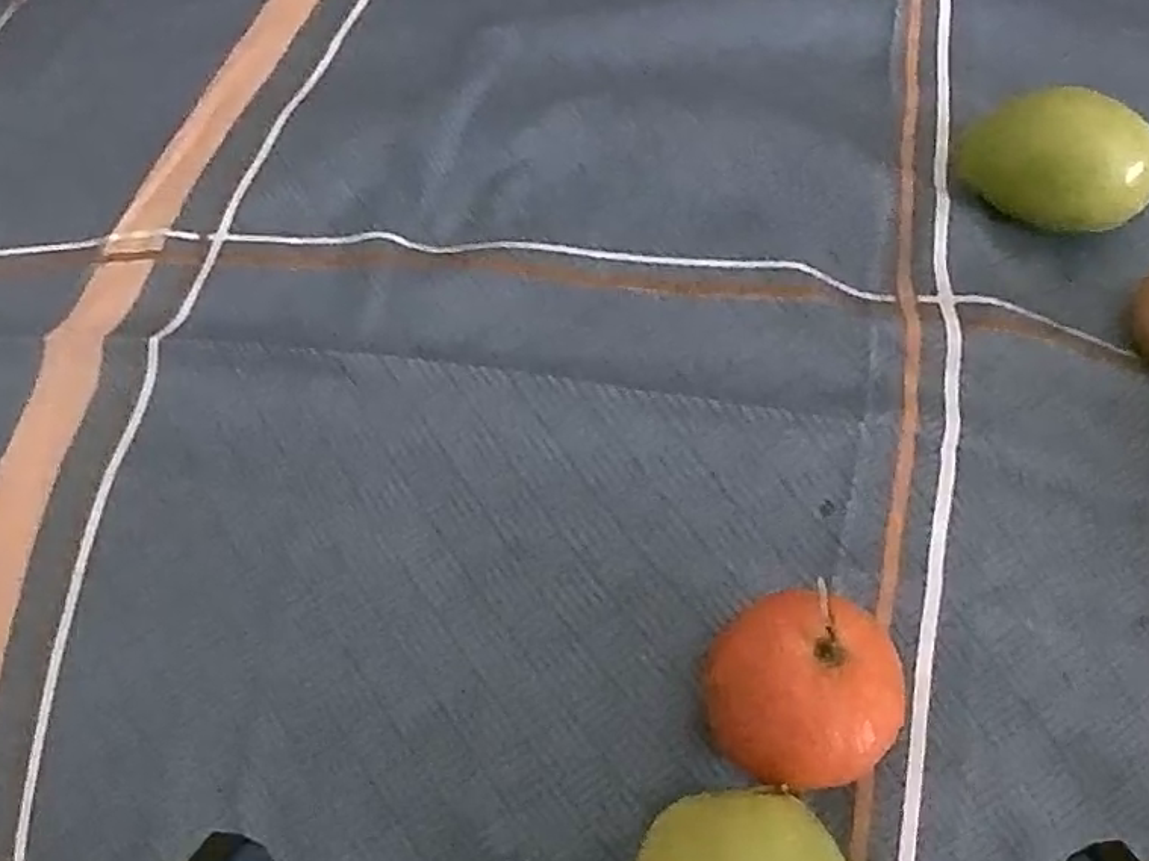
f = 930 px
(1) Which half of the frame is the better place to drop a tool that must not touch the orange seen at column 806, row 675, left or right?
Solution: left
(2) Does the left side of the frame lie nearer to the orange seen at column 806, row 675 than the right side does?
Solution: no
